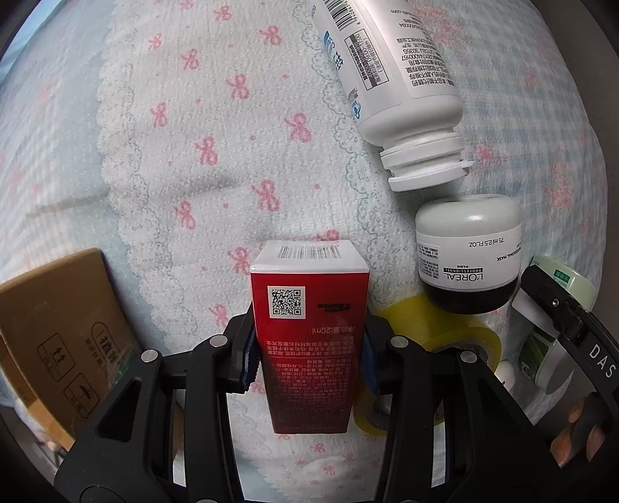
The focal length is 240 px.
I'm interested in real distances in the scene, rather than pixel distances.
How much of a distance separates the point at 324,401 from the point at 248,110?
0.13 m

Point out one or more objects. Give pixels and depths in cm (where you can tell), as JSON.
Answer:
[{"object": "jar", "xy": [468, 255]}, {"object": "red box", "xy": [308, 341], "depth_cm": 7.9}]

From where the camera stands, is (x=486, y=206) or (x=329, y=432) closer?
(x=486, y=206)

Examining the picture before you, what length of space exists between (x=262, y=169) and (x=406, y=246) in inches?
2.76

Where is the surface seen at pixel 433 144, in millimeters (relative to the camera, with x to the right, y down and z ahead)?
(38, -29, 62)

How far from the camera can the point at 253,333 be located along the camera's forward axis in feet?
0.27

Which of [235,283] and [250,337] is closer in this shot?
[250,337]

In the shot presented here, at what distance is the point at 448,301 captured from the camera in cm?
8.4

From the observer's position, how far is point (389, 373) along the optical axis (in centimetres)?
6.3

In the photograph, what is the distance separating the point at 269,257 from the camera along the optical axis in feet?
0.27

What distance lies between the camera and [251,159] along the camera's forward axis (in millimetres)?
92

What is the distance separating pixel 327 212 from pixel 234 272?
0.05 m

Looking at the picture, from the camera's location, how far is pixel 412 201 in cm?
9.6

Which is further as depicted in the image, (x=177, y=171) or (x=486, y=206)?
(x=177, y=171)

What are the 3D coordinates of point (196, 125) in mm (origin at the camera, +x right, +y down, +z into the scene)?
(-50, -50, 88)

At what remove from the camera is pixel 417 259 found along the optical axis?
10.0cm

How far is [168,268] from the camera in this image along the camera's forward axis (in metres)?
0.10

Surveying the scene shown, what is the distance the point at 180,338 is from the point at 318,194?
4.19 inches
